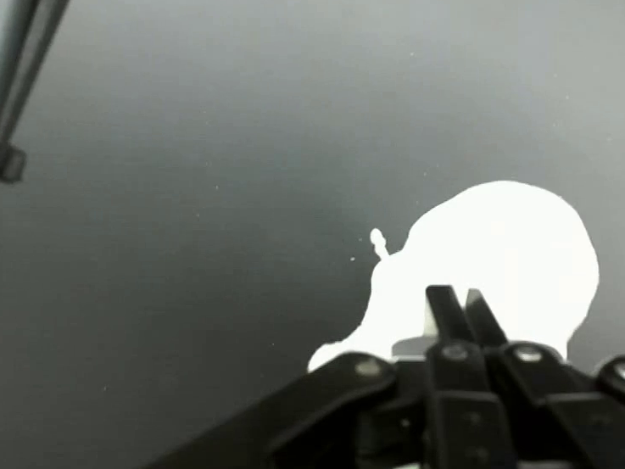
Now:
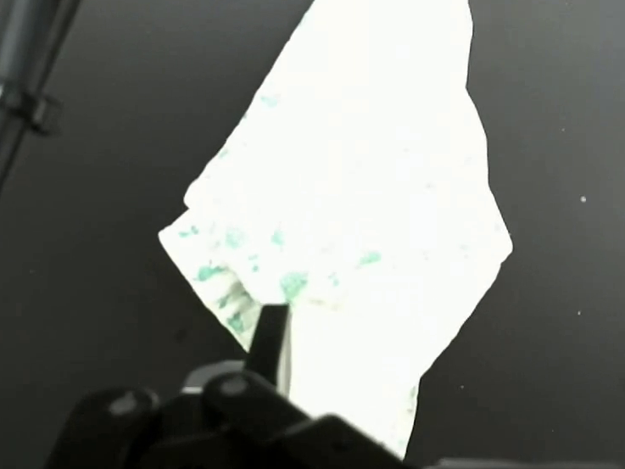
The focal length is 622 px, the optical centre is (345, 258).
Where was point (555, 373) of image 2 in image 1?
out of view
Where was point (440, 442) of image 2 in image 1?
out of view
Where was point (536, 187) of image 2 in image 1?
hidden
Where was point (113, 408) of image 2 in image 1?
on the gripper
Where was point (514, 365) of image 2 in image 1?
hidden
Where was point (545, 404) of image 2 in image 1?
out of view
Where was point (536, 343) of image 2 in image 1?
hidden
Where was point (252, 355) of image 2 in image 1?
on the gripper
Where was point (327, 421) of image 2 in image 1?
on the gripper
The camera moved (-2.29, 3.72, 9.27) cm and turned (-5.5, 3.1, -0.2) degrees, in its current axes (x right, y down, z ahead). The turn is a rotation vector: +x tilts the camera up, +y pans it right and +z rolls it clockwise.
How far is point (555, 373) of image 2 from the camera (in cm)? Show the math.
In image 1: out of view, so can't triangulate
Estimated depth ≈ 33.3 cm
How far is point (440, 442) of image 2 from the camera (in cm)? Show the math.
In image 1: out of view, so can't triangulate
Estimated depth ≈ 34.1 cm
